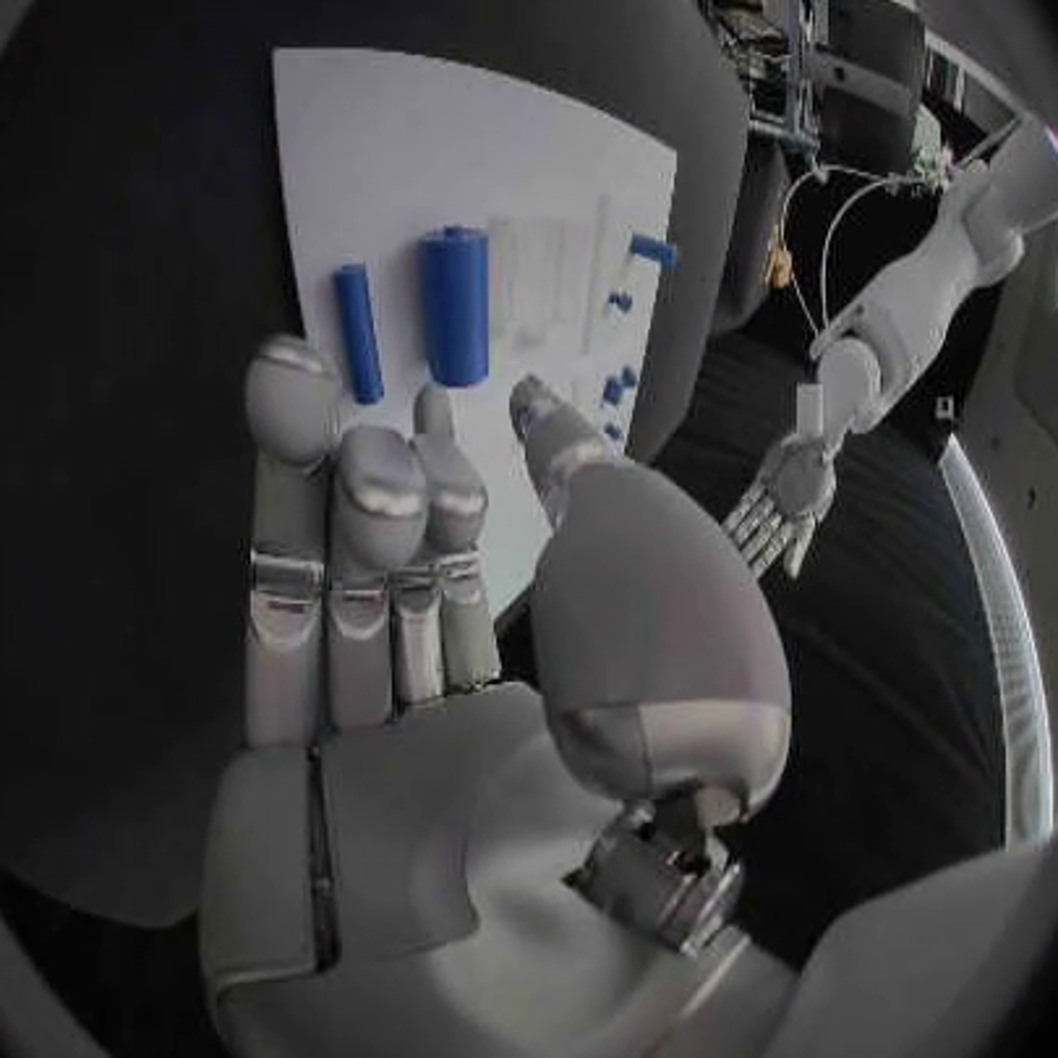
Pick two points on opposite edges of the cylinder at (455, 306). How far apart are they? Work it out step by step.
Actual span ~ 3.0 cm
Edge pixels: (421, 306), (487, 306)
Span in pixels = 487 - 421 = 66 px
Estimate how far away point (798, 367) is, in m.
2.13
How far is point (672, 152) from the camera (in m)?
0.28
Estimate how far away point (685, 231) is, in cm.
36.8
